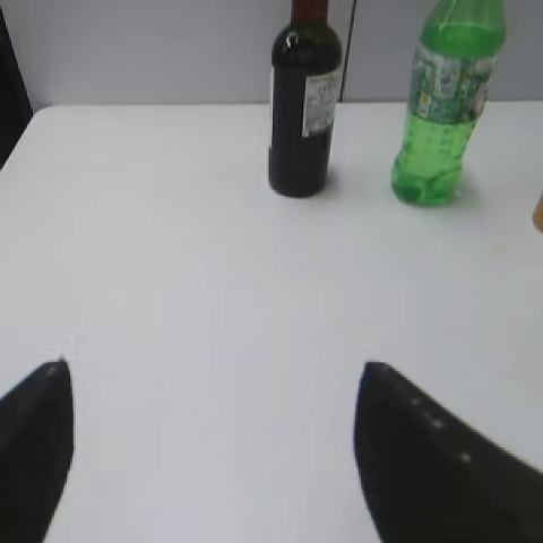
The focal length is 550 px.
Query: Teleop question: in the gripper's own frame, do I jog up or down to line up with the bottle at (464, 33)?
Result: up
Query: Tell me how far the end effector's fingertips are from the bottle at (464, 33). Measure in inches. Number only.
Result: 16.4
